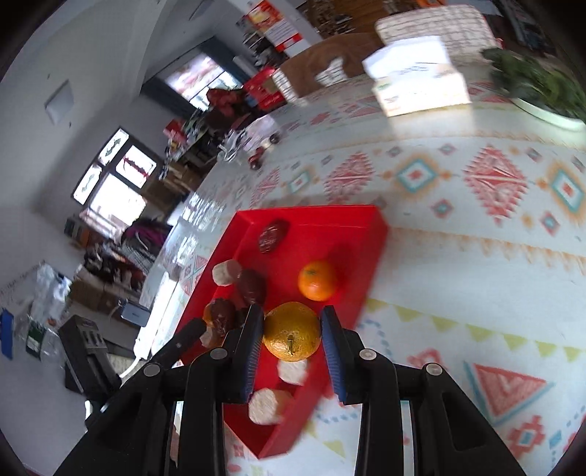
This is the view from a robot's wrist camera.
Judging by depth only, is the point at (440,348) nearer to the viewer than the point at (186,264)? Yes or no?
yes
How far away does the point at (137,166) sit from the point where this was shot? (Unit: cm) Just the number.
396.4
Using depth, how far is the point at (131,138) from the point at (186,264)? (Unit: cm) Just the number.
538.8
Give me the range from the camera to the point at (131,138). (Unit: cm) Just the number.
371.5
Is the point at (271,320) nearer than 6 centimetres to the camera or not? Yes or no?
no
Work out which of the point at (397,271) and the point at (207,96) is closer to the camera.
point at (397,271)
